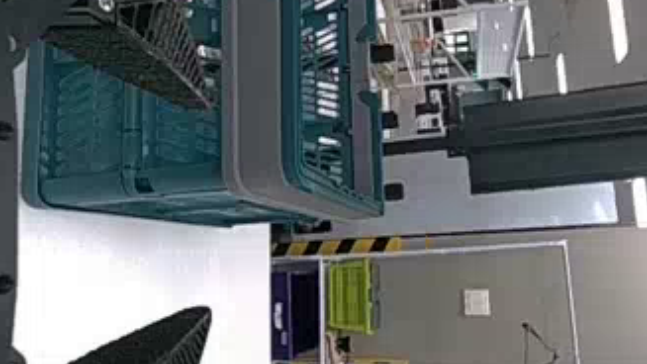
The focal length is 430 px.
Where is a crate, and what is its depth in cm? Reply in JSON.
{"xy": [129, 155], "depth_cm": 31.6}
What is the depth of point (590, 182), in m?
1.58
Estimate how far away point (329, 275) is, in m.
2.02
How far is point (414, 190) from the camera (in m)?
2.38
